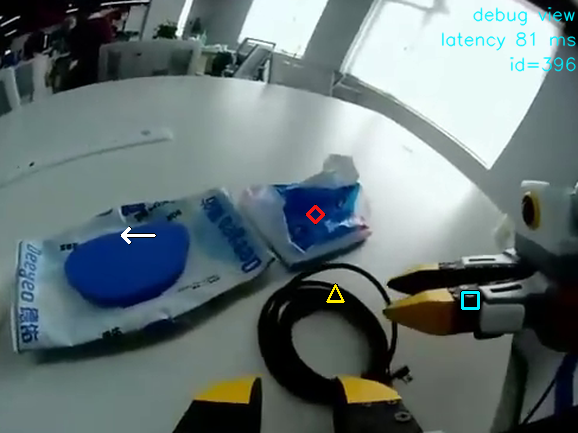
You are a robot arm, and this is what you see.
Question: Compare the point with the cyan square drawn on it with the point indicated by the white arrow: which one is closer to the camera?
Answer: The point with the cyan square drawn on it.

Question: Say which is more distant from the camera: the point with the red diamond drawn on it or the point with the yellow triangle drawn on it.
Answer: The point with the red diamond drawn on it.

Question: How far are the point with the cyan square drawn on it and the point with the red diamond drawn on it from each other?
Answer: Approximately 17.6 cm.

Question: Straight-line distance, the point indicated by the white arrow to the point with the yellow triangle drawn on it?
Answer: Approximately 20.2 cm.

